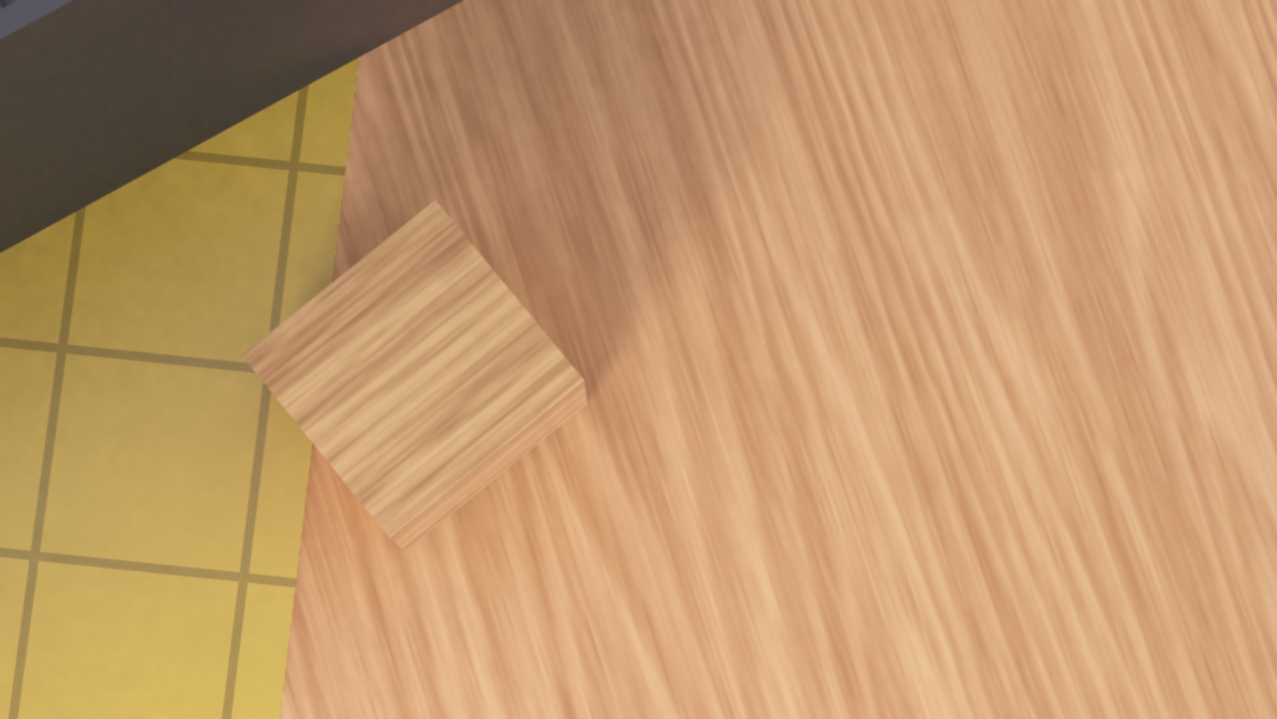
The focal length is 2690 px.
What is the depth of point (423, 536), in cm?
56.4
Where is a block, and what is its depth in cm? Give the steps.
Position in the image: (419, 376)
Endpoints: (339, 278), (499, 474)
Span in pixels = √((499 - 339)² + (474 - 278)²) = 253 px
Actual span ≈ 5.3 cm
Depth = focal length × actual span / span in pixels = 2690 × 5.3 / 253 = 56.4 cm
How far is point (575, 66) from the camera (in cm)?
58.0
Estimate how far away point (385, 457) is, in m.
0.529
